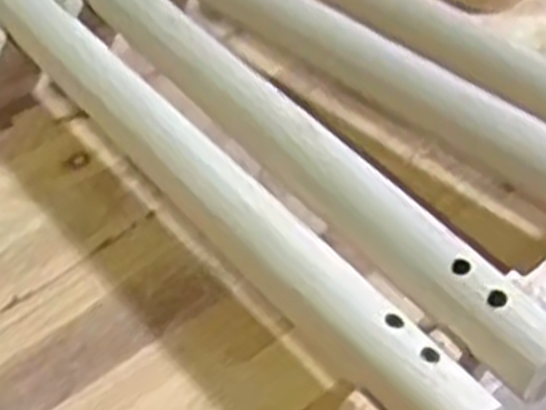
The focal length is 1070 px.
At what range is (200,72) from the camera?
0.589 meters

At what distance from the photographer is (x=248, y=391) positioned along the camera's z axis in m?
0.531

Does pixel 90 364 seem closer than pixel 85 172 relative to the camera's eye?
Yes

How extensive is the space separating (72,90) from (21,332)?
135 mm

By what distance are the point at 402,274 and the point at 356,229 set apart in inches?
1.34

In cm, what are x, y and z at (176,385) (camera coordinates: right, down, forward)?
(-4.7, 8.9, 53.5)

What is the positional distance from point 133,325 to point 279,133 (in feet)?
0.404

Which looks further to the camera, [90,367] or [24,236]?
[24,236]

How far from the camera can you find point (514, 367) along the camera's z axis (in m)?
0.467

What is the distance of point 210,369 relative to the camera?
1.774 feet

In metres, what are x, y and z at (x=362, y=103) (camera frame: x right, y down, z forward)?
(0.054, -0.061, 0.639)

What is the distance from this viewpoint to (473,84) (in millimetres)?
591

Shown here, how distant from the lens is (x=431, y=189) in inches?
24.31

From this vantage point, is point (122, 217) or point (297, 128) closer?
point (297, 128)

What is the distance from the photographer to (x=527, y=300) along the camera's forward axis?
483 mm

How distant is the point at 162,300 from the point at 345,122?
0.164 meters

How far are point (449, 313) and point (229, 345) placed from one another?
0.393ft

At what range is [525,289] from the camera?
0.501 metres

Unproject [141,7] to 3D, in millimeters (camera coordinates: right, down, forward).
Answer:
(-75, -114, 632)

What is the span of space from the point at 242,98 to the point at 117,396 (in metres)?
0.163

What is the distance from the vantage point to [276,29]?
0.647m
